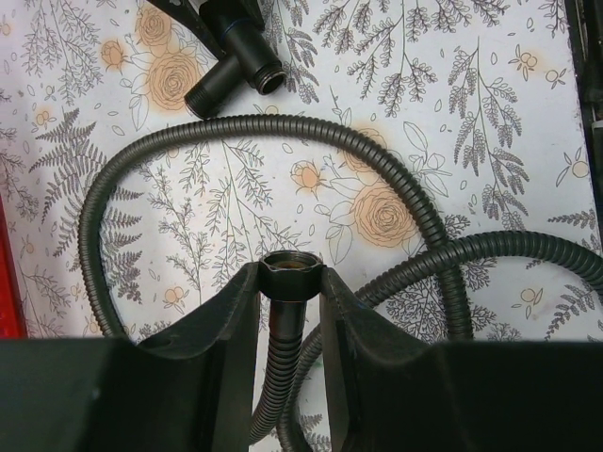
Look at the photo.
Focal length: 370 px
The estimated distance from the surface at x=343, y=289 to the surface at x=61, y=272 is 27.7cm.
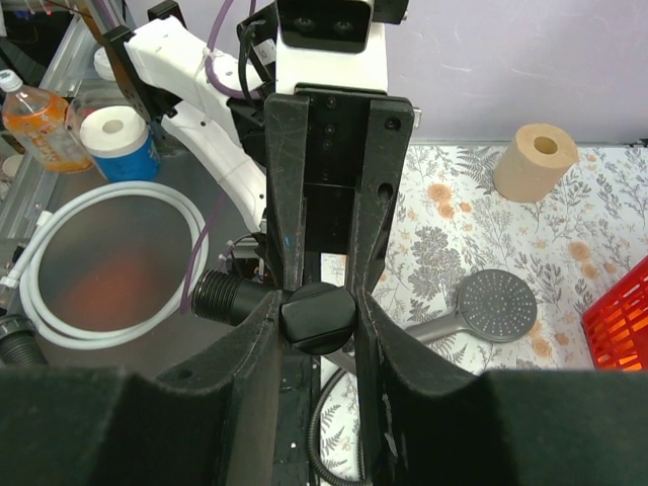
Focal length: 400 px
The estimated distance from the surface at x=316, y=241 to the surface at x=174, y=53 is 28.3cm.
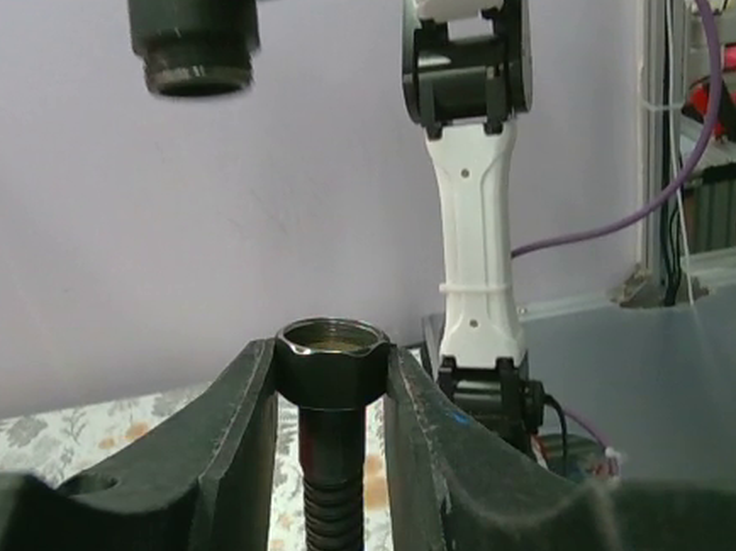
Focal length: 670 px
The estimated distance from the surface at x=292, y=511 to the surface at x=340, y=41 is 49.2cm.
